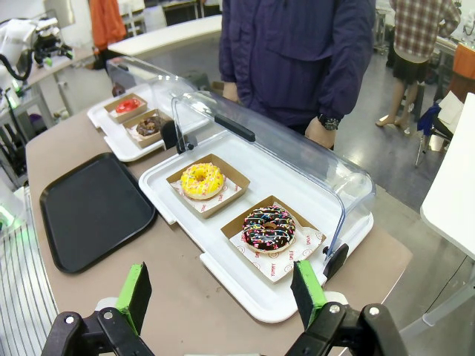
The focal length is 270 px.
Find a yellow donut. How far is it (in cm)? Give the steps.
Pixel: (203, 179)
Opposite edges: (181, 181), (223, 181)
Apparent size = 223 - 181 = 42 px
Actual size: about 9.0 cm
Depth = focal length * actual size / apparent size = 270 * 9.0 / 42 = 57.9 cm
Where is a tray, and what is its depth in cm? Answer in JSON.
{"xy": [94, 208], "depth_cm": 57.6}
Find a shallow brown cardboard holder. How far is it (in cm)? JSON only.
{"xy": [231, 173], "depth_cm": 59.5}
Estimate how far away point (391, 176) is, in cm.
182.5
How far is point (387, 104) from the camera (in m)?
2.599
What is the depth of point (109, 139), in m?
0.741
